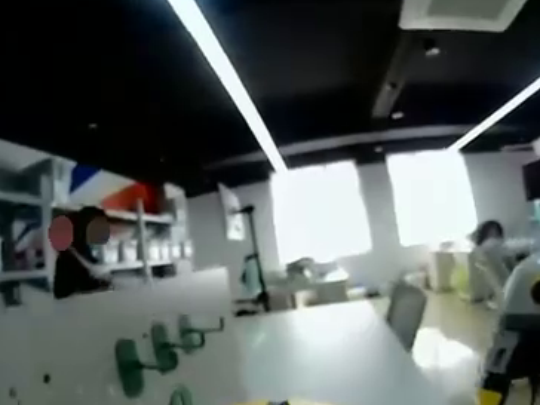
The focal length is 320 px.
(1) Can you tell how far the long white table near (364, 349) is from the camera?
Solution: 3.2 feet.
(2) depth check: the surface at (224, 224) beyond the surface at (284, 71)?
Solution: No.
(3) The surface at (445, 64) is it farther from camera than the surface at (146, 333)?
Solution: Yes.
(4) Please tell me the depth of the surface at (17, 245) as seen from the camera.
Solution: 7.0 feet.
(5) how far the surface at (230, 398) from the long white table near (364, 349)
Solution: 2.5 feet.
